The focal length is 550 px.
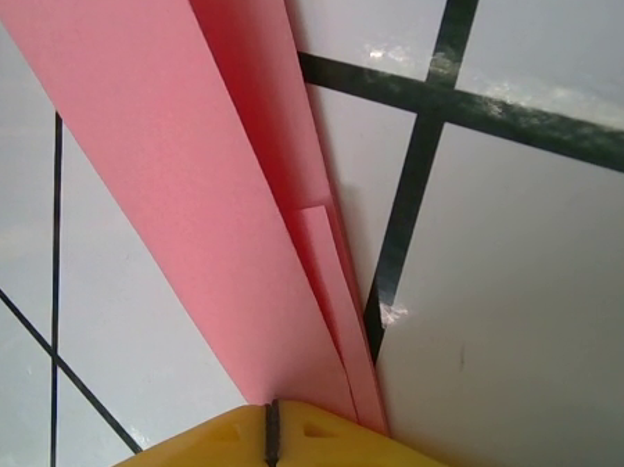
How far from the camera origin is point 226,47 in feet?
0.265

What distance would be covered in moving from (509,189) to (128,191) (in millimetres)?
68

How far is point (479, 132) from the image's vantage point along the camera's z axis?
66mm

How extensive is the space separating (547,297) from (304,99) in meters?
0.041

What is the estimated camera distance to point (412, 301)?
0.076 metres

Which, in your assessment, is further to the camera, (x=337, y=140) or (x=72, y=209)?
(x=72, y=209)

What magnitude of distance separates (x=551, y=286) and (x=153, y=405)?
3.78 inches

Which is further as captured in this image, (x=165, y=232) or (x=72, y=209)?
(x=72, y=209)

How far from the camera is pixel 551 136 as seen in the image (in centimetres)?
6.1

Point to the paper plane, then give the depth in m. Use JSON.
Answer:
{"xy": [194, 147], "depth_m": 0.086}

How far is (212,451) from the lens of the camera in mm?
73

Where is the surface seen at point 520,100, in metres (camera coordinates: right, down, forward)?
(0.023, -0.015, 0.062)

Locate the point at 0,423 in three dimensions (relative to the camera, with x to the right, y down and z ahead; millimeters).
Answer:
(-126, 77, 210)

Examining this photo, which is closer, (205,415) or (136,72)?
(136,72)

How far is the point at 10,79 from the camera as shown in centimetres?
14.9

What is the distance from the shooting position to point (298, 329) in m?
0.086

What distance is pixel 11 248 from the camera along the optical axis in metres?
0.170

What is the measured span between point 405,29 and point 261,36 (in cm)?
2.2
